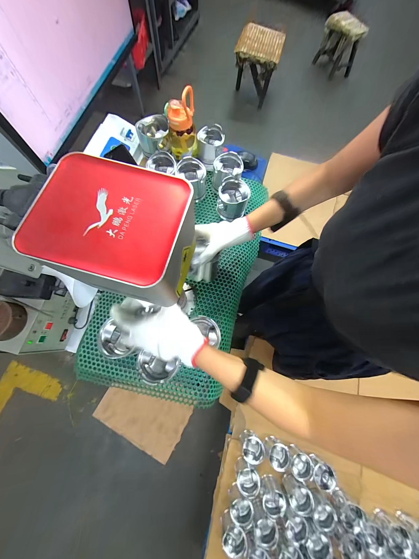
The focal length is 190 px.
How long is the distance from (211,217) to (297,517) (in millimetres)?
1200

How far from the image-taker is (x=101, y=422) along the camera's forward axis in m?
1.118

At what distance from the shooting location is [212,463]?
3.759 ft

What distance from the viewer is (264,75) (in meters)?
1.817

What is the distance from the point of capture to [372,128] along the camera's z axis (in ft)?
0.924

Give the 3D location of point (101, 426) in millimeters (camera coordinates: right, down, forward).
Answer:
(-639, 869, 1156)

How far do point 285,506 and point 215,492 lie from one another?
311mm

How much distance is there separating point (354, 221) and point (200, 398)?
18.71 inches

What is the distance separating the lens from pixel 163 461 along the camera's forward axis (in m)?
1.061

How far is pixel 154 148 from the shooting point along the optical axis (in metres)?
0.676

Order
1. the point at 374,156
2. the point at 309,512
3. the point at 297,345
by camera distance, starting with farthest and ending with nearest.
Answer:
the point at 309,512, the point at 297,345, the point at 374,156

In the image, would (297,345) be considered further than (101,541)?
No

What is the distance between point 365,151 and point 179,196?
0.339 meters

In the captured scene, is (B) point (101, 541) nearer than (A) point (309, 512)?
No

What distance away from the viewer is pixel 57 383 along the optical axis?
3.846 ft

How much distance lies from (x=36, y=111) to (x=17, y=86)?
0.037 metres

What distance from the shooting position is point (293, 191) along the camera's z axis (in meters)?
0.386

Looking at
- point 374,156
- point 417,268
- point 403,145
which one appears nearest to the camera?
point 417,268

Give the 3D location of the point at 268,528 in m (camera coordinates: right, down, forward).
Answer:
(0.233, 0.984, 0.770)

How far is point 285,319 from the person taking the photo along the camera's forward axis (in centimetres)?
50.2

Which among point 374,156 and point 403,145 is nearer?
point 403,145

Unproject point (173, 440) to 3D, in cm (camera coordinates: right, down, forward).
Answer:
(-20.9, 92.2, 111.8)

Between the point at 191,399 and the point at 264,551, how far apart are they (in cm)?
83.3
